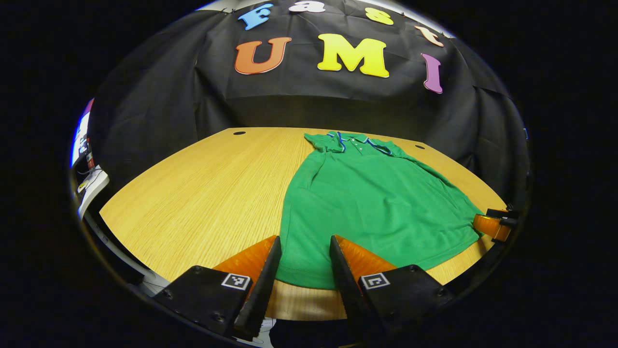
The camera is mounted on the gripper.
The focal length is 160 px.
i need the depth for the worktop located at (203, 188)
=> 0.220 meters, roughly.
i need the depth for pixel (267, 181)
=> 0.254 meters, roughly.
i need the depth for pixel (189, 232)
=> 0.138 meters, roughly.
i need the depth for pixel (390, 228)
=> 0.166 meters, roughly.
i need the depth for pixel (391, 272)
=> 0.065 meters, roughly.
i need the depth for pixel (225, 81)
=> 0.547 meters, roughly.
